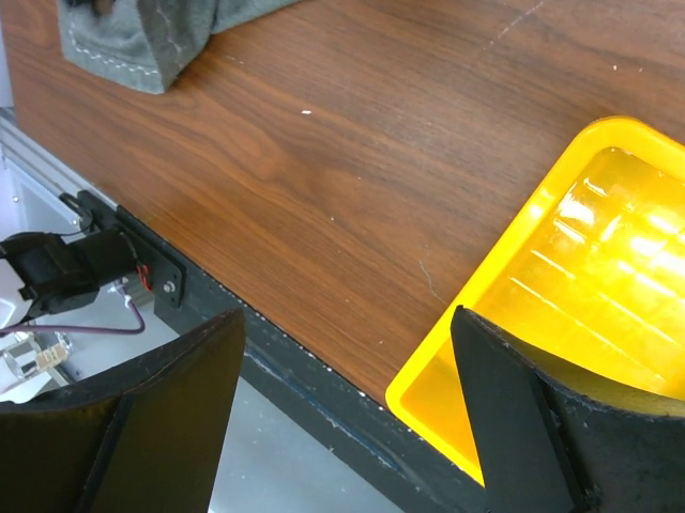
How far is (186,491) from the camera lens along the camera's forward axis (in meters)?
0.095

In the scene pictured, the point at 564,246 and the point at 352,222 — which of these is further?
the point at 352,222

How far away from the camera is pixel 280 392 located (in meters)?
0.494

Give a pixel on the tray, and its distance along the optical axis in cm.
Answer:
(578,257), 26.7 cm

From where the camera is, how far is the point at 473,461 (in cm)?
30.7

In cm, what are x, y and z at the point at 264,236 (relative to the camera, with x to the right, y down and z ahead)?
(-8.4, -2.6, 41.3)

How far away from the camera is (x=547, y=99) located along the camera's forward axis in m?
0.244

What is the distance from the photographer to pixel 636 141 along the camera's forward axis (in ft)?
0.589

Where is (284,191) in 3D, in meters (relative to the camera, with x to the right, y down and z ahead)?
(-0.060, -0.064, 0.377)

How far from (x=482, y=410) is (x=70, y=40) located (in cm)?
54.9

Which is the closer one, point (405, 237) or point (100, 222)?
point (405, 237)

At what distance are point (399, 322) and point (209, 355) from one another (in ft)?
0.892

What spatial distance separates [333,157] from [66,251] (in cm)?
32.8

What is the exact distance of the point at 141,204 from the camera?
50.3cm

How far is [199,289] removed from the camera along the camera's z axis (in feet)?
1.650

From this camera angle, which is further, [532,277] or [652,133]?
[532,277]

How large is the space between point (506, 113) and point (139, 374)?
25.1cm

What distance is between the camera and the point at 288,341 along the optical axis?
1.494 ft

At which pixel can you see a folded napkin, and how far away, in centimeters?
[128, 43], 39.3 centimeters
